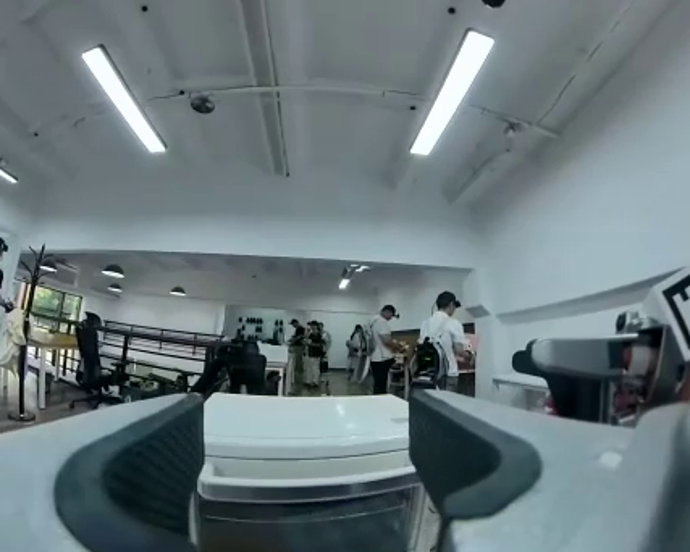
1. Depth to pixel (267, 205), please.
3.13 m
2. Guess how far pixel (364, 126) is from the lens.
2.58 m
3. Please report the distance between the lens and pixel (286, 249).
3.03 m
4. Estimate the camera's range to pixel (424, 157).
2.82 m
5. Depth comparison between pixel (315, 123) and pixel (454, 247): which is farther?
pixel (454, 247)
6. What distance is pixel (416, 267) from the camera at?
3.33 m
